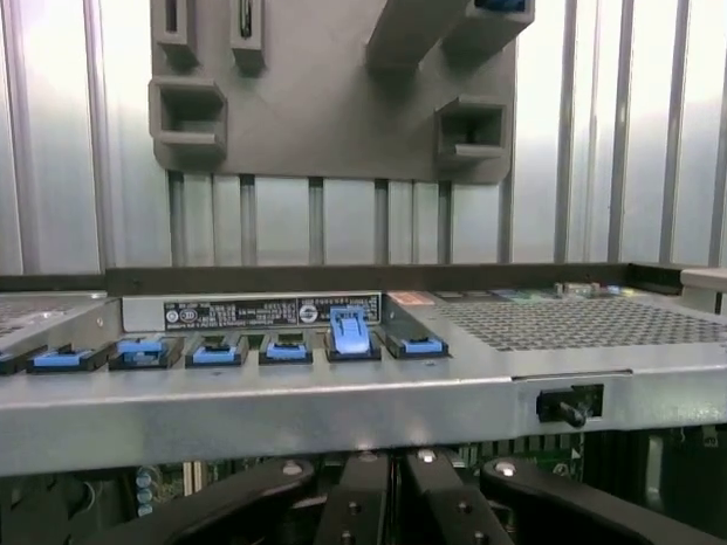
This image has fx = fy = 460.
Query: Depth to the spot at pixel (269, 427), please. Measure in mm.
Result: 112mm
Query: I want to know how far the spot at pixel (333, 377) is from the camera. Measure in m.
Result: 0.121m
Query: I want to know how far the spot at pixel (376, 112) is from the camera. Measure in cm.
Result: 27.1cm
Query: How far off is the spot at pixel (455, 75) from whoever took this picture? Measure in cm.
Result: 27.6cm
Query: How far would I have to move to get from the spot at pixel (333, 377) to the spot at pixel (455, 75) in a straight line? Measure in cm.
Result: 22.2cm
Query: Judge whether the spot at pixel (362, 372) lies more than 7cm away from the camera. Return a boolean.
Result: true
